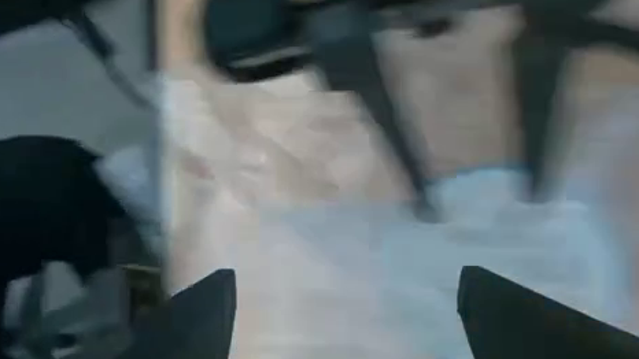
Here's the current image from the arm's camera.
Looking at this photo, what's the depth of the surface at (211,313), in cm? Answer in a sentence.
The surface at (211,313) sits about 8.3cm away.
I want the depth gap: how far behind the surface at (606,184) is the surface at (65,82), in cm? Answer in a sentence.
It's 117.9cm deeper.
I need to know: is the surface at (608,63) over 20cm from the camera? Return a boolean.
true
If I'm looking through this camera, how far away is the surface at (189,215), in cm? Answer in a sentence.
It's roughly 34.7cm from the lens.
In this picture, how far from the camera is the surface at (449,115), in cm? Tell me briefly.
31.2cm or so.
